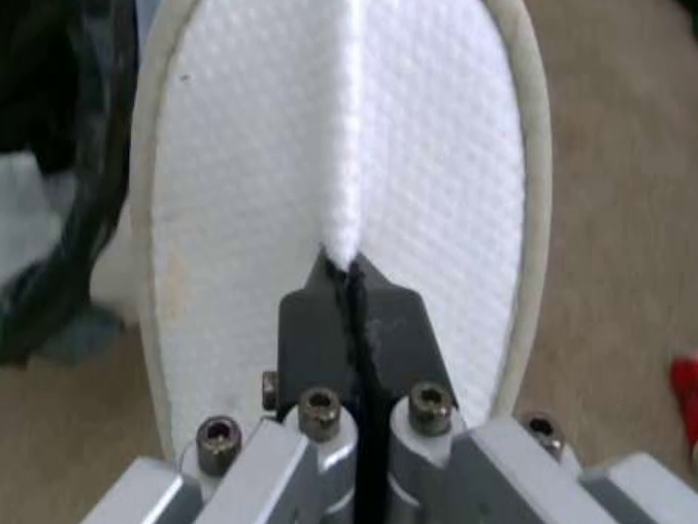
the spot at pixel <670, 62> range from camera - 1198 mm
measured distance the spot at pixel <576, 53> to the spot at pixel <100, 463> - 1065 mm
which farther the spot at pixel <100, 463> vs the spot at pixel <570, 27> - the spot at pixel <570, 27>
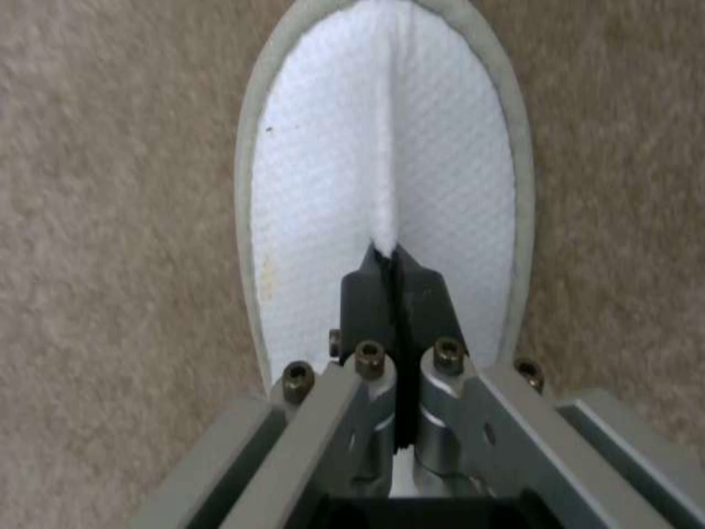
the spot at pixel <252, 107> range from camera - 142 mm
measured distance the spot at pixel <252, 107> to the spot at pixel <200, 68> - 30 mm
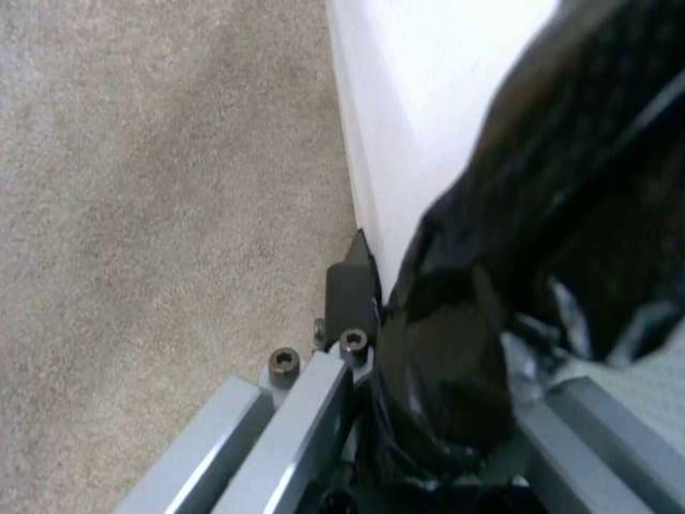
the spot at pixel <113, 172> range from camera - 278 mm
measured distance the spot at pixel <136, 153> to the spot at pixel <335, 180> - 182 mm
